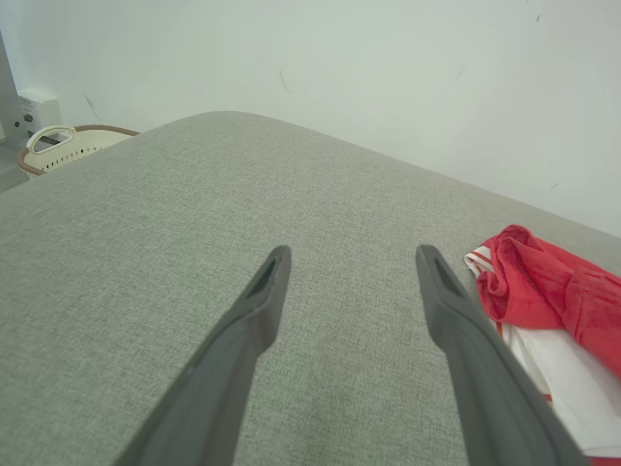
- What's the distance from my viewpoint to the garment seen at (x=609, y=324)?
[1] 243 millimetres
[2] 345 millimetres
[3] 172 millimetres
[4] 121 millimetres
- 3
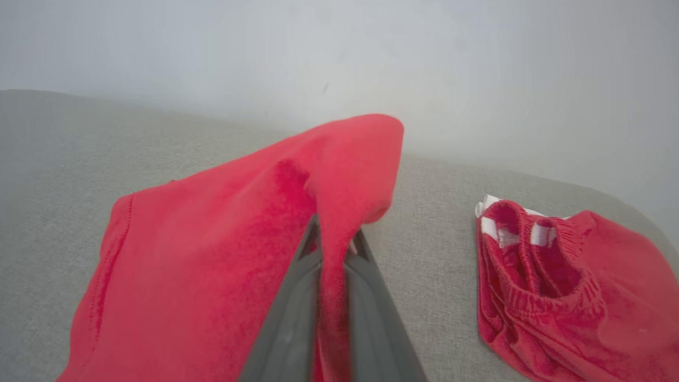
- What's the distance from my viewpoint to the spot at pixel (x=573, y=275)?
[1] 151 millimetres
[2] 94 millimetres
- 1
